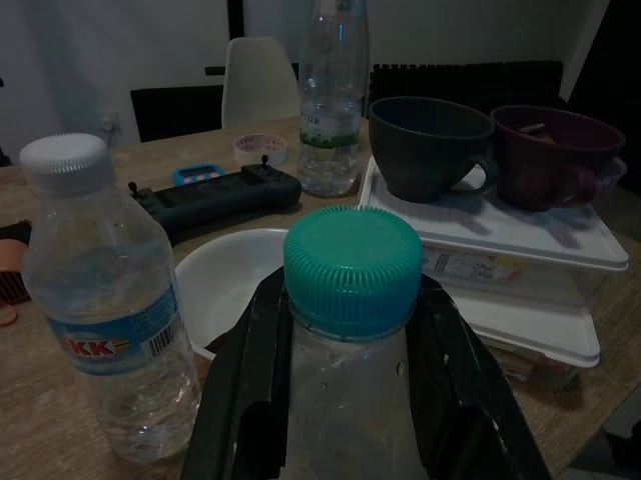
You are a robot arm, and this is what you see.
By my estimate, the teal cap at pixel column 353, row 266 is 3 inches from the camera.
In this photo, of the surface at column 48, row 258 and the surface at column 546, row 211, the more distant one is the surface at column 546, row 211.
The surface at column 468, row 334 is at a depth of 3 inches.
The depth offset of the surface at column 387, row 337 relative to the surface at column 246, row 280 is -12 inches.
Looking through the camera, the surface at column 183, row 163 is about 24 inches away.
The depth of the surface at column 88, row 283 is 6 inches.
